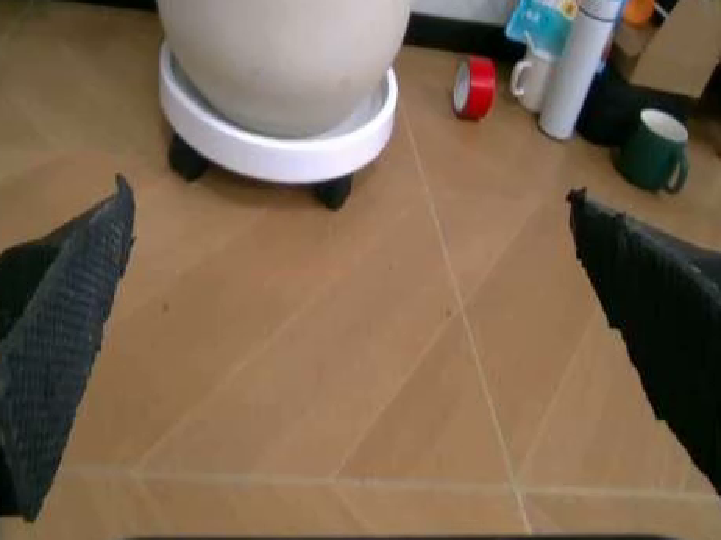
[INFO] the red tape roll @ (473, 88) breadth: 0.082 m
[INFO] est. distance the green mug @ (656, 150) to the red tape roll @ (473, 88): 0.329 m
